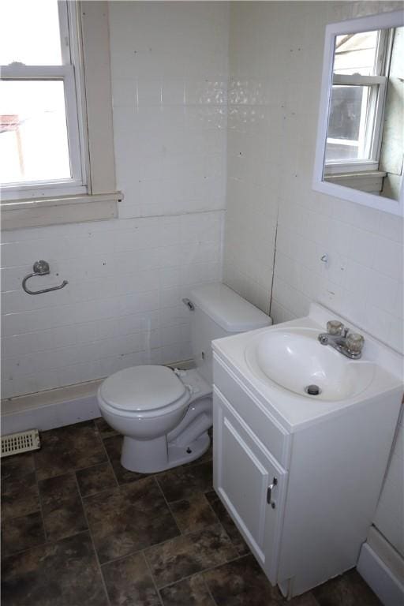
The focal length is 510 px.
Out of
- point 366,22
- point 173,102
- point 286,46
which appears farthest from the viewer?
point 173,102

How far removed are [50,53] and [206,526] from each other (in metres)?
1.98

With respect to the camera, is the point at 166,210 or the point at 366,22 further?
the point at 166,210

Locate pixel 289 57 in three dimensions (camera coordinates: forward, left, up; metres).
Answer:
(1.86, -0.32, 0.90)

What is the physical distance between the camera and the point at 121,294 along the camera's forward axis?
8.06 ft

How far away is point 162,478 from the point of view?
2.21 meters

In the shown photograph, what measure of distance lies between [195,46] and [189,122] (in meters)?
0.31

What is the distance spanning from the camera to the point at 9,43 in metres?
1.96

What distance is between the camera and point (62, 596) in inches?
67.8

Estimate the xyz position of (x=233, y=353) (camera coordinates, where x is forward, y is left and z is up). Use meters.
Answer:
(1.68, -0.11, -0.17)

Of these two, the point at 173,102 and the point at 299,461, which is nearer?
the point at 299,461

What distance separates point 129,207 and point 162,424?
980 millimetres

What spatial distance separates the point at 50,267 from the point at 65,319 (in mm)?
268

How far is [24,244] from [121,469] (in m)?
1.07

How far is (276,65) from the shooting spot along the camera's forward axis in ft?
6.39

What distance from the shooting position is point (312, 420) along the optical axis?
4.52 ft

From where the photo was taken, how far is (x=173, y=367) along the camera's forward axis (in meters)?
2.72

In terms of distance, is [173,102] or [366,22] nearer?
[366,22]

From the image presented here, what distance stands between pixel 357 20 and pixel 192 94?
3.19 ft

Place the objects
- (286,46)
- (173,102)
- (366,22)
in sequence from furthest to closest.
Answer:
(173,102), (286,46), (366,22)

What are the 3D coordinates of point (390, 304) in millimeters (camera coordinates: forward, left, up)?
(1559, -576, -6)

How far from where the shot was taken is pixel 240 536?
194cm

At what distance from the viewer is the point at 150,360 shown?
2.67 metres
